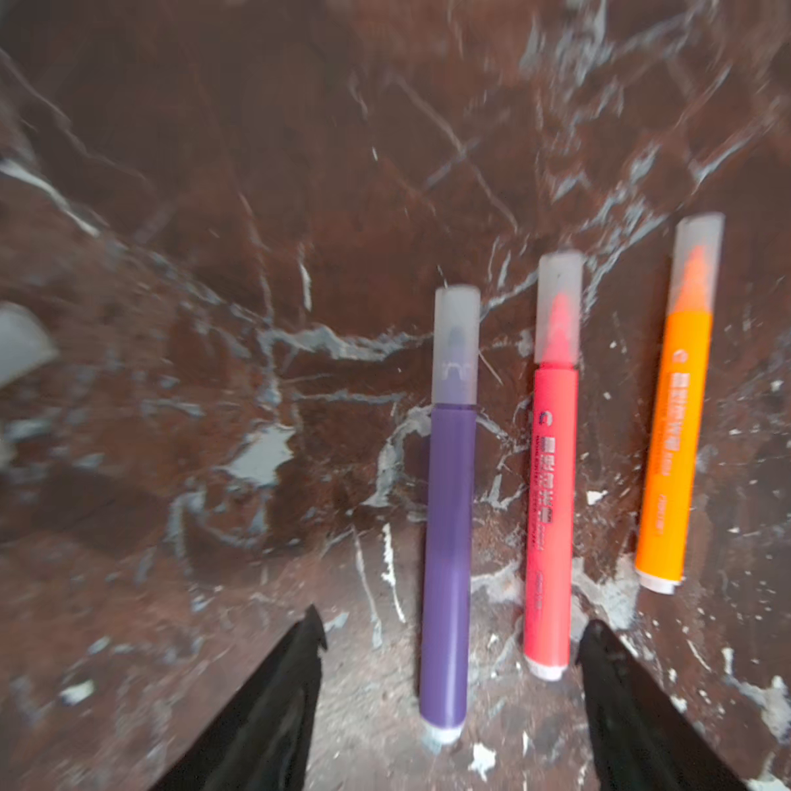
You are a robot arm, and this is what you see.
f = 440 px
If the gripper moved right, as seen from its wrist camera, would that carry it toward the orange marker pen near (696,262)? yes
Counting everything to the gripper's left as seen by the camera, is the orange marker pen near (696,262) one of the things counted? no
Should a planner that only sees the left half of the picture be able to grasp the pink-red marker pen near (551,509)? no
